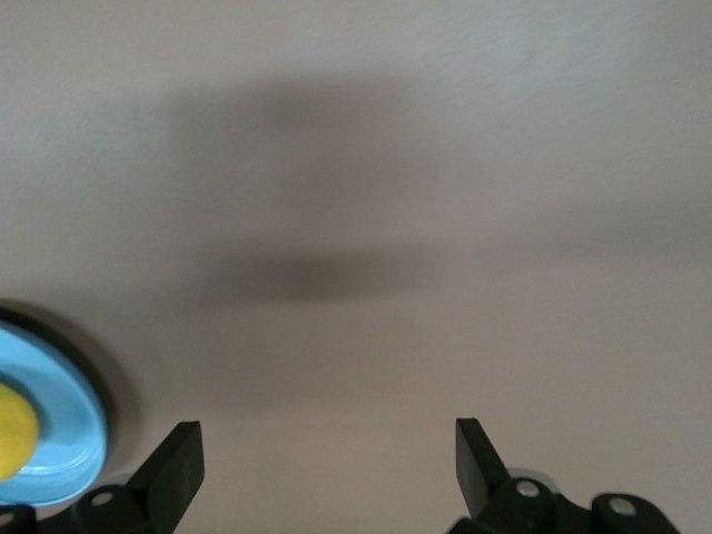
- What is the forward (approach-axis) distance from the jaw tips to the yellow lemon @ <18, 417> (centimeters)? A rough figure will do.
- 17cm
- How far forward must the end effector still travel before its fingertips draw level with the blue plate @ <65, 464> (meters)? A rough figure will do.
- 0.21m
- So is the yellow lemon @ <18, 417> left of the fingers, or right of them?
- left
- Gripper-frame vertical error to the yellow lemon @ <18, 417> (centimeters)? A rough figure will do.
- 8cm down
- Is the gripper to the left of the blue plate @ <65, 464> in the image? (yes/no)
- no
